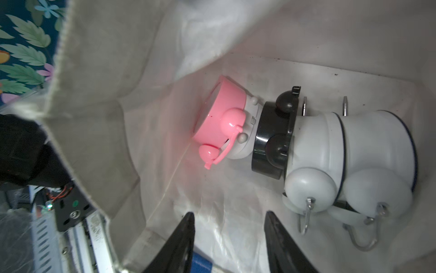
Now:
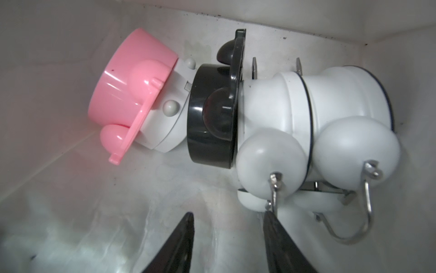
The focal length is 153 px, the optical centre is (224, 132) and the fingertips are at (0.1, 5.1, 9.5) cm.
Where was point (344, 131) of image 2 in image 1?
[367, 178]
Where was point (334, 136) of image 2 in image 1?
[359, 179]
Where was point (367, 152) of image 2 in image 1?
[382, 196]
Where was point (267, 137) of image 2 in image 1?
[308, 174]
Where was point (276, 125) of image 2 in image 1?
[316, 162]
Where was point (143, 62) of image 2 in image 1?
[230, 111]
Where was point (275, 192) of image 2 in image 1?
[309, 209]
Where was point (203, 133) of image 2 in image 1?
[263, 155]
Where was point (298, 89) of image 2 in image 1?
[337, 137]
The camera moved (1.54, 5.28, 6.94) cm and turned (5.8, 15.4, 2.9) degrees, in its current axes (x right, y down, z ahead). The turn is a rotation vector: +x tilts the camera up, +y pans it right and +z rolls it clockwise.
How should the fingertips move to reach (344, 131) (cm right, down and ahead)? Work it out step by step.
Same point in image 1: (367, 178)
Lens distortion: small, but non-square pixels can throw off triangulation
Estimated depth ≈ 9.7 cm
Right of the camera = (x - centre x) × depth / focal length = (344 - 224) × 9.7 / 153 = 7.6 cm
Down from the camera = (y - centre y) × depth / focal length = (131 - 132) × 9.7 / 153 = -0.1 cm
From the fingertips = (right, down, depth) - fingertips = (7.6, -0.1, 9.7) - (0.1, 5.1, 9.5) = (7.5, -5.2, 0.2) cm
Between the fingers? no
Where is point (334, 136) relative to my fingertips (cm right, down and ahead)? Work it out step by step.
Same point in image 1: (359, 179)
Lens distortion: small, but non-square pixels can throw off triangulation
Estimated depth ≈ 10.0 cm
Right of the camera = (x - centre x) × depth / focal length = (334 - 224) × 10.0 / 153 = 7.2 cm
Down from the camera = (y - centre y) × depth / focal length = (136 - 132) × 10.0 / 153 = 0.3 cm
From the fingertips = (right, down, depth) - fingertips = (7.2, 0.3, 10.0) - (0.1, 5.1, 9.5) = (7.1, -4.8, 0.5) cm
Between the fingers? no
